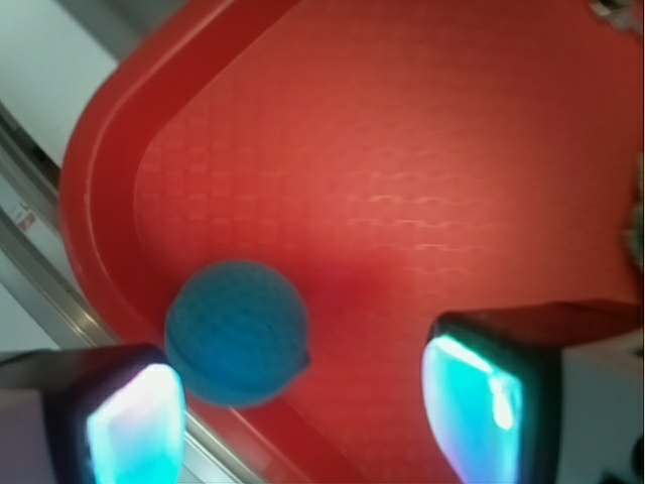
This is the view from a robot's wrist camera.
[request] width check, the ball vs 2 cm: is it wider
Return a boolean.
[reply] True
